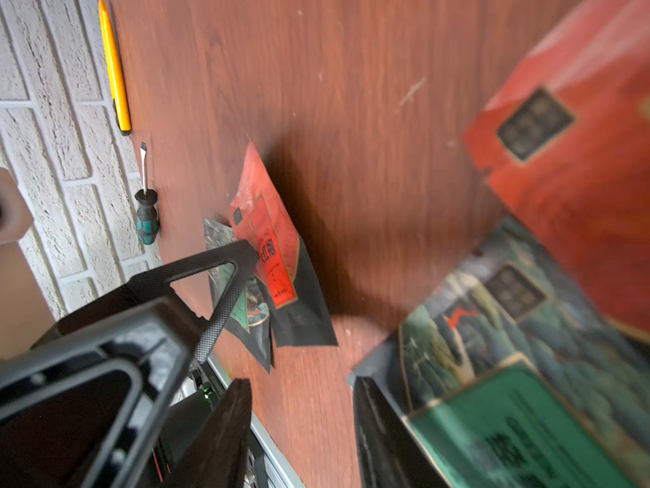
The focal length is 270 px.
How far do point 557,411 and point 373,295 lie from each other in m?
0.051

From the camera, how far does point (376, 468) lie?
75 mm

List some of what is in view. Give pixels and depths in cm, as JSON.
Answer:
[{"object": "green bag", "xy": [518, 422], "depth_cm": 7.2}]

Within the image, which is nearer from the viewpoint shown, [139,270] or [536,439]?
[536,439]

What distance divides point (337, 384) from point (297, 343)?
0.028 meters

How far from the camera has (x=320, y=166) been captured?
0.102m

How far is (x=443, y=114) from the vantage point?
0.220 ft

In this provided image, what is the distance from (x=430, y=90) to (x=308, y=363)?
0.126 meters

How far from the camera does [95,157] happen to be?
0.446 m

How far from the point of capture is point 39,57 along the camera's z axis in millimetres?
378

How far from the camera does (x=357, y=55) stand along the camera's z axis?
7.9cm

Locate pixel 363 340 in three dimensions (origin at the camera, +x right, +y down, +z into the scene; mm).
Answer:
(14, 35, 109)

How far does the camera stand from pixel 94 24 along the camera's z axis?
1.348ft

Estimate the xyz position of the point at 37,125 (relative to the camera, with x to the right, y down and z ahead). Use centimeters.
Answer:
(-45.1, -17.4, 39.0)

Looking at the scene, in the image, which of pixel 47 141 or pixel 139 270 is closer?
pixel 47 141

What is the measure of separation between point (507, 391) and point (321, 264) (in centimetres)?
7.0

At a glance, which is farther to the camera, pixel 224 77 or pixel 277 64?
pixel 224 77

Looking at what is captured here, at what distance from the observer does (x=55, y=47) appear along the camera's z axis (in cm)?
38.7
